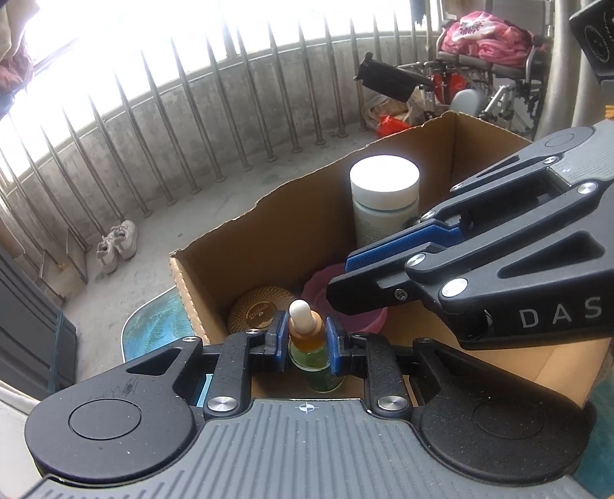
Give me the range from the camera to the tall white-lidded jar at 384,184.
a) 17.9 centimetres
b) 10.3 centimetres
a) 17.9 centimetres
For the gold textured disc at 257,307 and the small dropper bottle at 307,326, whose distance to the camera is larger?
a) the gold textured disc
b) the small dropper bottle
a) the gold textured disc
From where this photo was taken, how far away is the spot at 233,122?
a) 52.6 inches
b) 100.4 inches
a) 52.6 inches
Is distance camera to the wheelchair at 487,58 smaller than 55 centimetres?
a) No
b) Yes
a) No
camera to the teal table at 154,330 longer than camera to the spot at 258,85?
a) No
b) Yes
a) No
